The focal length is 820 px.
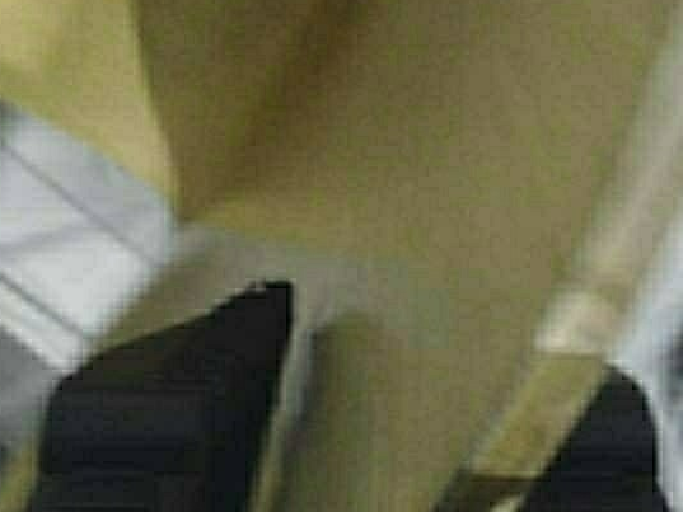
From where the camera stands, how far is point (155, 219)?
3.540 ft

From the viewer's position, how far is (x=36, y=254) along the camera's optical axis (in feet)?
3.87

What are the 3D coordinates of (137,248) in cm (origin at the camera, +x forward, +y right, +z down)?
(111.1, -27.0, -1.0)

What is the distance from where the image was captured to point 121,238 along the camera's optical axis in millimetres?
1119

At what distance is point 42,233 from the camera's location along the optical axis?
1.16 m

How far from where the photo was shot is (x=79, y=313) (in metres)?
1.22

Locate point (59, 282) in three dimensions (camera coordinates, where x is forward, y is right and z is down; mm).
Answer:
(1203, -404, 38)

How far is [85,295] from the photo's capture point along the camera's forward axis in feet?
3.95

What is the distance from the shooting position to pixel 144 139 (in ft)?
1.81

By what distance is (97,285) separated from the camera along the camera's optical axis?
3.885 feet

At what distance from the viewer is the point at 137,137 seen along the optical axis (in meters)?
0.55

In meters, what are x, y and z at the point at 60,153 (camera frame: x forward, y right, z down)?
(1.066, -0.358, -0.132)
